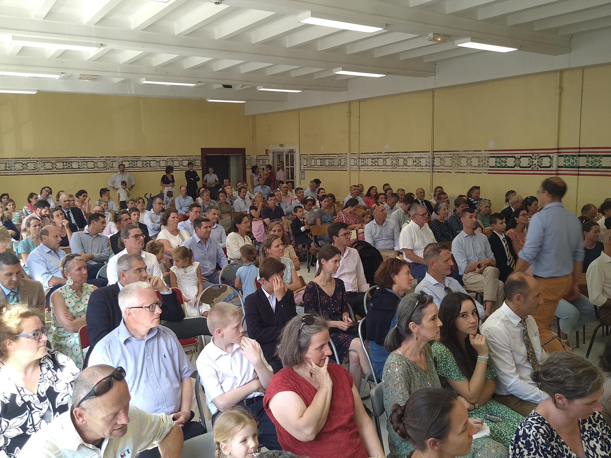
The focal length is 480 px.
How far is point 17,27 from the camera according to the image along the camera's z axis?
19.2 ft

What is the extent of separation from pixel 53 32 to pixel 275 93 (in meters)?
8.51

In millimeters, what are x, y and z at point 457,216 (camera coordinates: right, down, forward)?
(2324, -198, 7324)

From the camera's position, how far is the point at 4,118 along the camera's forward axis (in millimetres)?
12500

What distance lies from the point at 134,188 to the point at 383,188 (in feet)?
25.4

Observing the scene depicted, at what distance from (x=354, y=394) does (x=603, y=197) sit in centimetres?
735

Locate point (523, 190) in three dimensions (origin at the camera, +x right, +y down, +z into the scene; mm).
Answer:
(4056, -712, 8922)

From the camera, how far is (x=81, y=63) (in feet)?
29.2

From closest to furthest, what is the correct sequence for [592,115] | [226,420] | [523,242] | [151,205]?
[226,420], [523,242], [592,115], [151,205]

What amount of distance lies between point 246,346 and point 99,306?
109 cm

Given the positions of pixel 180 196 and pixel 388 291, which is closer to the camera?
pixel 388 291

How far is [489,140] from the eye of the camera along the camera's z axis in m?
9.34

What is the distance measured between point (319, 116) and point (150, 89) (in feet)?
15.3

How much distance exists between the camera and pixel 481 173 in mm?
9578

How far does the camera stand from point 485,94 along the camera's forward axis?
9281mm

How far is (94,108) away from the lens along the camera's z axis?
1362 cm

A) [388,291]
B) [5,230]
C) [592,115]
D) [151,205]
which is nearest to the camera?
[388,291]

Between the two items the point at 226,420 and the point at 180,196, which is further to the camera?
the point at 180,196

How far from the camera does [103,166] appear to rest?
46.0 feet

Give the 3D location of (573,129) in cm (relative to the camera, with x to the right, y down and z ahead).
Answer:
(448, -166, 803)

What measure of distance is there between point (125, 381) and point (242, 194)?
957cm

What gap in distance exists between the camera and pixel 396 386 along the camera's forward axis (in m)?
2.27
